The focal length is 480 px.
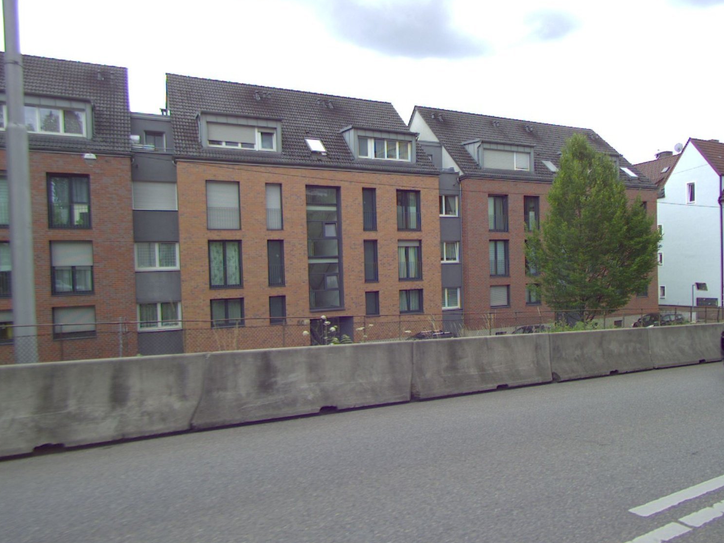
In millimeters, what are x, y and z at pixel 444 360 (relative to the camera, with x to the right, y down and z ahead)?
(1269, 1313, 7379)

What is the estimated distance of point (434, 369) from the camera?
284 inches

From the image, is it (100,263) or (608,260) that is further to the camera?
(100,263)

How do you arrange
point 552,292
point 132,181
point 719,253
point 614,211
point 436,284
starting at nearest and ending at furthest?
1. point 614,211
2. point 552,292
3. point 132,181
4. point 436,284
5. point 719,253

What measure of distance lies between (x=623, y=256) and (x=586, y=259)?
138 centimetres

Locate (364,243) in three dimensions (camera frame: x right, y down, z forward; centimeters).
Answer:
(14, -153, 2707)

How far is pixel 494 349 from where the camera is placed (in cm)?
788

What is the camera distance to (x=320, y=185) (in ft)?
94.3

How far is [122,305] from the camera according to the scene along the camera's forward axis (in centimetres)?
2162

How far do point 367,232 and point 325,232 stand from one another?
234 cm

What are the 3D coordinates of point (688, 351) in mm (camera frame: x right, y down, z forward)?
(7185, 1688, 10547)

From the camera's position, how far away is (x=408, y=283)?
2817 centimetres

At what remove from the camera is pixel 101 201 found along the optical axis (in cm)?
2130

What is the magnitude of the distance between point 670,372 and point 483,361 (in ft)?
12.7

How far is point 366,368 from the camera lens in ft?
21.9

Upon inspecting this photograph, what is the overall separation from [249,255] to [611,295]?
16.1 metres

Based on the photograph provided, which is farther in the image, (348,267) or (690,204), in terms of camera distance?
(690,204)

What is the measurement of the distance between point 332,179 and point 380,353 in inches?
789

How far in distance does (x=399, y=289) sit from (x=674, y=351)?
732 inches

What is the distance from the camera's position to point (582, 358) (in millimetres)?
8931

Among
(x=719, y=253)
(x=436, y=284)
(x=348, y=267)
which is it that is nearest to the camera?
(x=348, y=267)

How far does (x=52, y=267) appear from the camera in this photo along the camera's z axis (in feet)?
68.3
